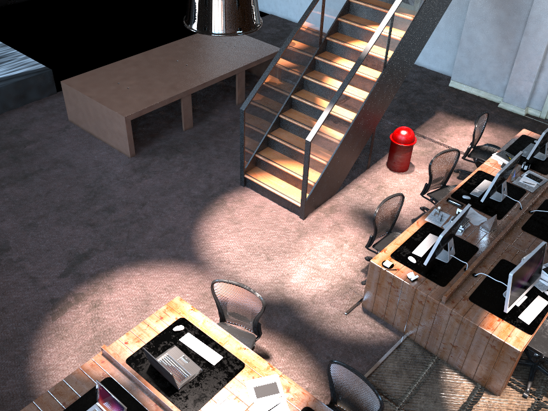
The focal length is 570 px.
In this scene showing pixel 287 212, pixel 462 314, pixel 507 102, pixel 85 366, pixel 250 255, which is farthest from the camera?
pixel 507 102

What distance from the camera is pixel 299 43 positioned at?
26.1 feet

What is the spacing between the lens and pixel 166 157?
8.94 m

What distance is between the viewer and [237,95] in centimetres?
1022

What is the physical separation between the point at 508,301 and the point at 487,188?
2.24 meters

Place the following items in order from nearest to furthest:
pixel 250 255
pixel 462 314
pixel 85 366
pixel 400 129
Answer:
pixel 85 366 → pixel 462 314 → pixel 250 255 → pixel 400 129

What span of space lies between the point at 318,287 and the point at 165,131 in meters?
4.22

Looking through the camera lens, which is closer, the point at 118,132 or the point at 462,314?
the point at 462,314

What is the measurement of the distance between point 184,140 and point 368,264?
388cm

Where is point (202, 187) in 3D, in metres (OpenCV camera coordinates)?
(-1.04, -0.27, 8.35)

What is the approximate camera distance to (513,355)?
5.35 m

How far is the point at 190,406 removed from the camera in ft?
15.5

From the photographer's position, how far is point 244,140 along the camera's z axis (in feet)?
25.9

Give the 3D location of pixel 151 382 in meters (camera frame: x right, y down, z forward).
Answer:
(-1.05, 1.51, 4.90)

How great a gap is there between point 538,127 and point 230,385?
25.9ft

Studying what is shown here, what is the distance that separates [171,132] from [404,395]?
19.0 feet

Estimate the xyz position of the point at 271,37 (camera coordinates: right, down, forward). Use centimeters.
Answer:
(-7, -387, 1295)

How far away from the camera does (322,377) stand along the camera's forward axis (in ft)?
19.2

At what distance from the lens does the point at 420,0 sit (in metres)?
7.77

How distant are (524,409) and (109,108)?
267 inches

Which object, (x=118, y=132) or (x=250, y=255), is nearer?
(x=250, y=255)

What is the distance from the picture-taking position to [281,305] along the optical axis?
659 centimetres

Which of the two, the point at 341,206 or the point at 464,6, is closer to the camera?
the point at 341,206
